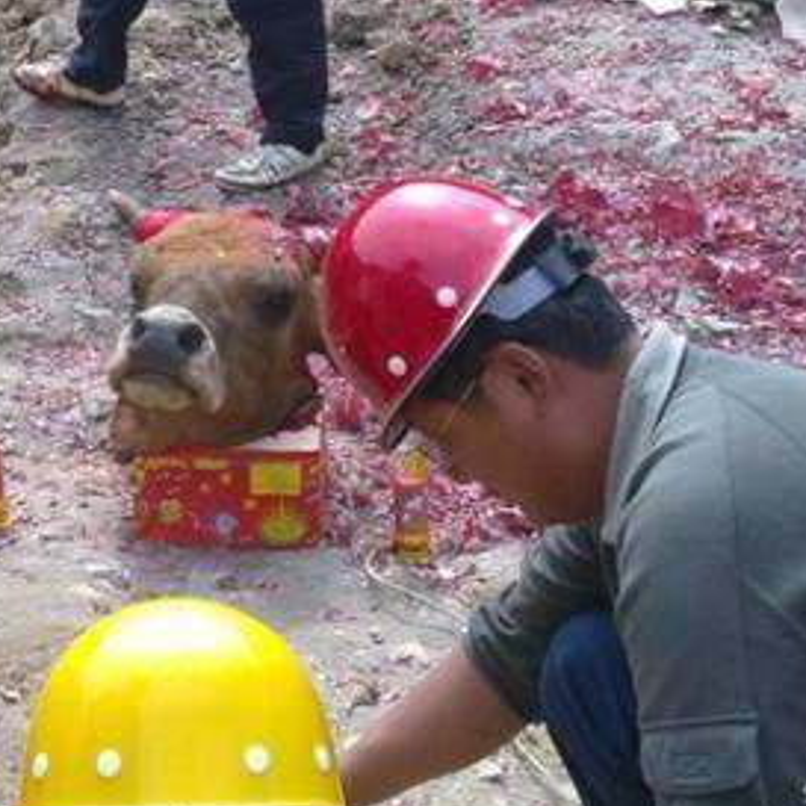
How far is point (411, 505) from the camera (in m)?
4.65
